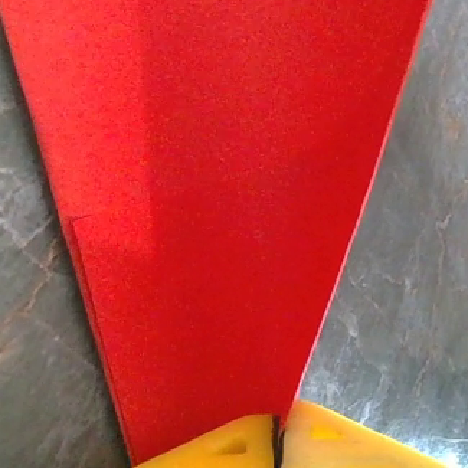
Question: Along the gripper's pointing direction, how far is the fingertip plane from the paper at column 216, row 140, in meters? Leave out the unit.
Answer: 0.023

Question: Tell me the up/down offset of the paper at column 216, row 140 relative to the end effector's line of sight in the wrist image. Measure in meters. Leave out the unit. Use signs: + is down.
Answer: -0.044

Question: Measure the sideways offset of the paper at column 216, row 140 from the jaws. Measure in meters. Leave out the unit. Count right as positive.
Answer: -0.012

